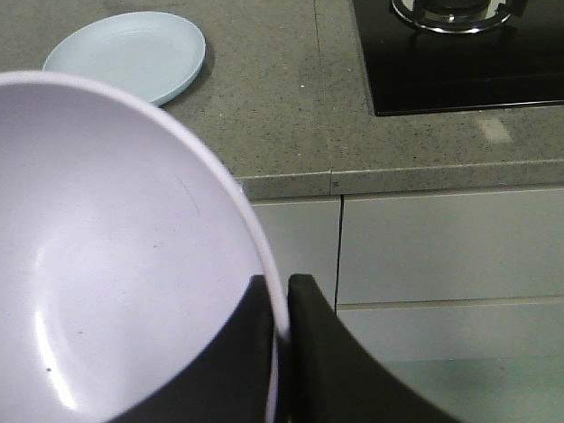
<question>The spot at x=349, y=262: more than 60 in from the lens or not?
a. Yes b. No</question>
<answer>b</answer>
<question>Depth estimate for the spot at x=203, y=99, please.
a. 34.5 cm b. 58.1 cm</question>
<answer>b</answer>
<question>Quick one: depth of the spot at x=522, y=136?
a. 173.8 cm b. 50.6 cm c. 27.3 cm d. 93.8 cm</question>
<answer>b</answer>
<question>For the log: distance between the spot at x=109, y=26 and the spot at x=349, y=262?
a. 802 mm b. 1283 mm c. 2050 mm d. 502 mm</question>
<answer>d</answer>
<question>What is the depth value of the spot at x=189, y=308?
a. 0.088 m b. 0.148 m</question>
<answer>b</answer>
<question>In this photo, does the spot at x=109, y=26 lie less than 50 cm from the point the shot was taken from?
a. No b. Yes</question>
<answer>a</answer>
